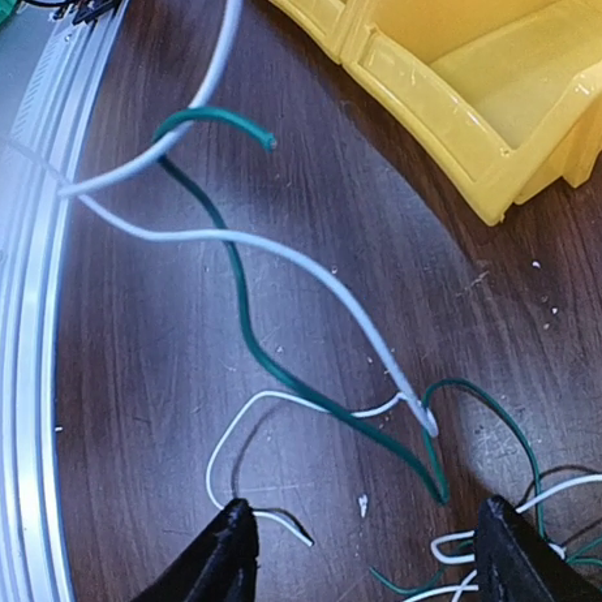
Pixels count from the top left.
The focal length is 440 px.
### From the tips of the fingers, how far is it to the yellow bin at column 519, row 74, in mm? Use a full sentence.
Measured from the fingertips, the yellow bin at column 519, row 74 is 226 millimetres away.

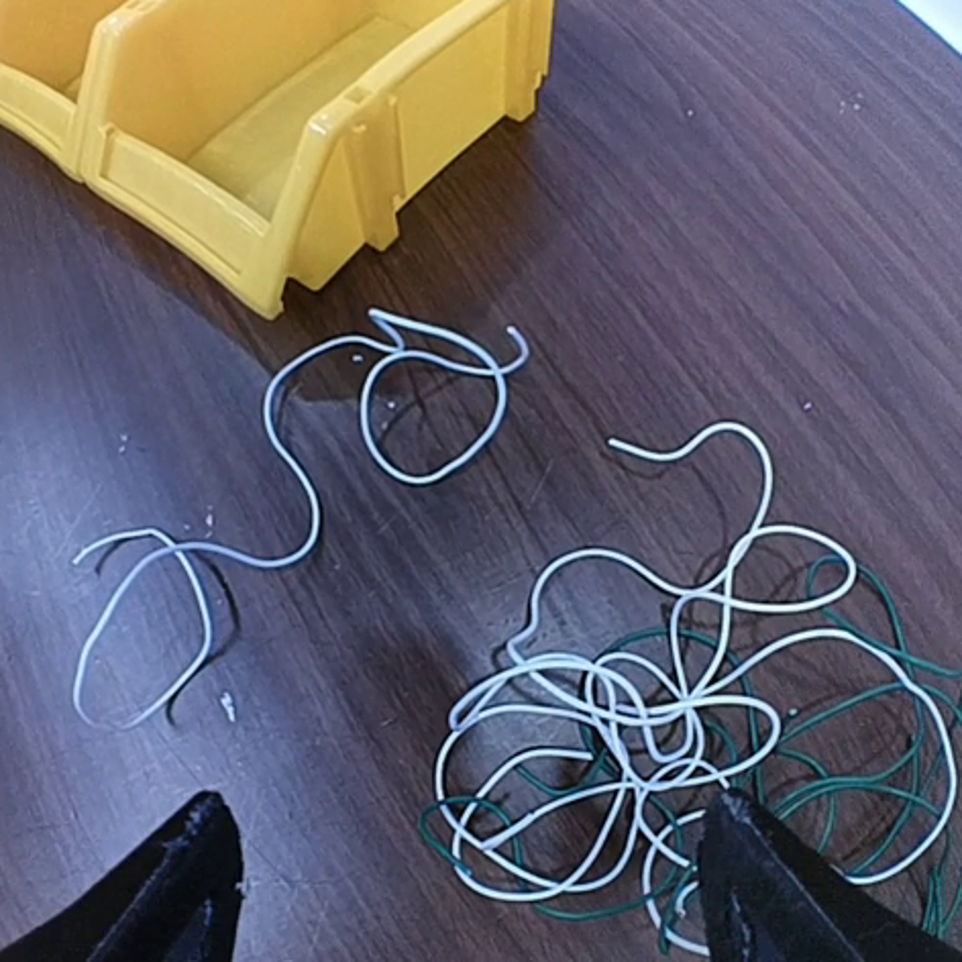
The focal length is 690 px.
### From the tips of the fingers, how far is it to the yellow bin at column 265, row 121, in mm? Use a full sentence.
Measured from the fingertips, the yellow bin at column 265, row 121 is 290 millimetres away.

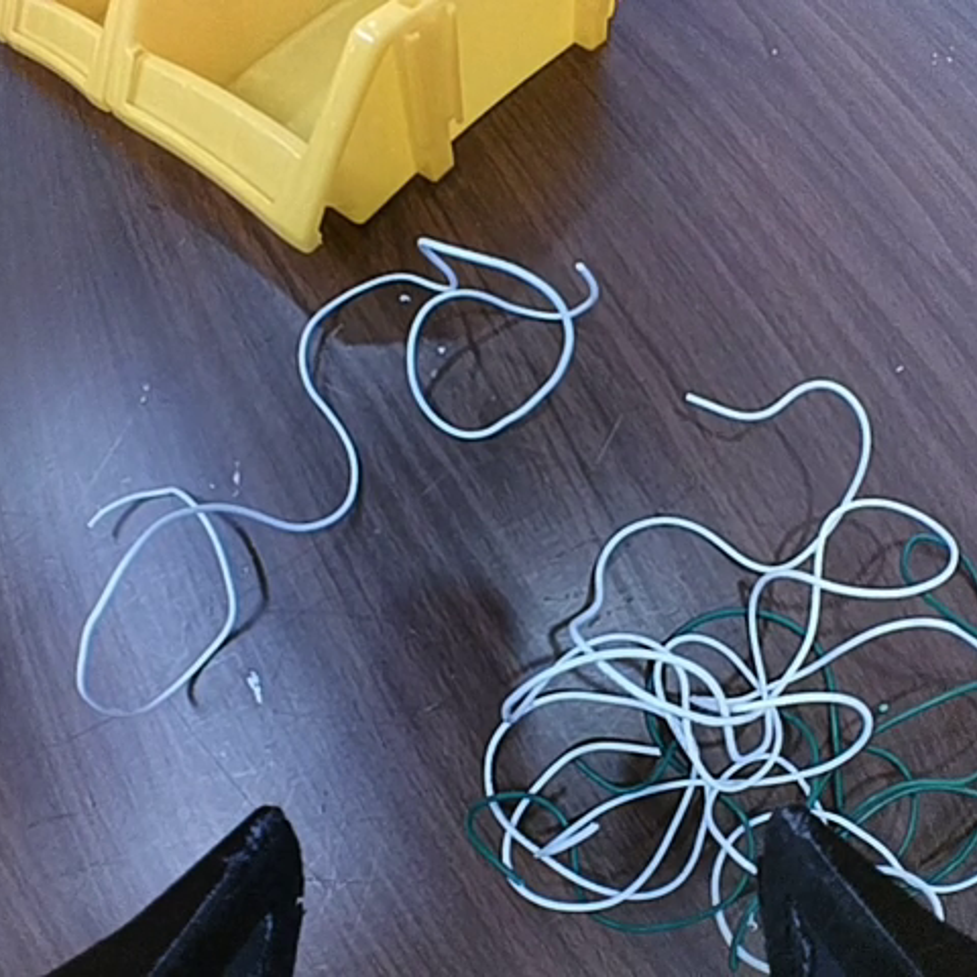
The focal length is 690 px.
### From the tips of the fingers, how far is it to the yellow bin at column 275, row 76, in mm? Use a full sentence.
Measured from the fingertips, the yellow bin at column 275, row 76 is 273 millimetres away.

